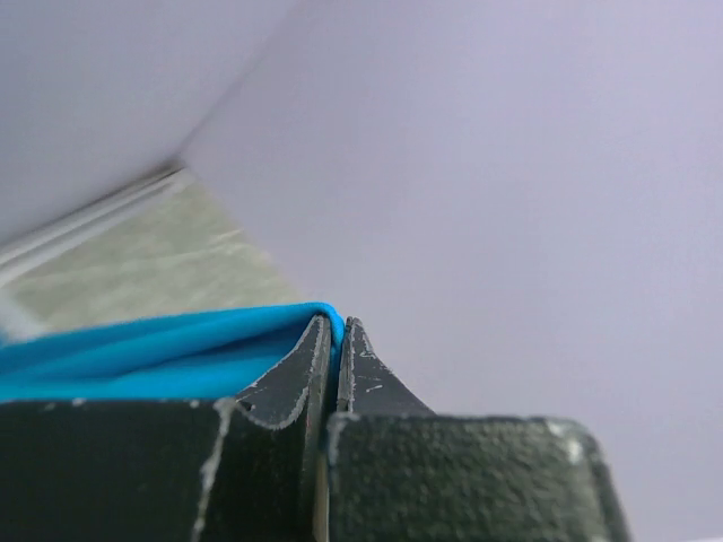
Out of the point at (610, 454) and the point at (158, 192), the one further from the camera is the point at (610, 454).
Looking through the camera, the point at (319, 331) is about 5.0 in away.
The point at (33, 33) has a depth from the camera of 12.1 in.
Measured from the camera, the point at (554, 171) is 23.7 in away.
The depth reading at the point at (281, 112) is 27.5 in.
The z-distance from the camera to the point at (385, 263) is 30.4 in.
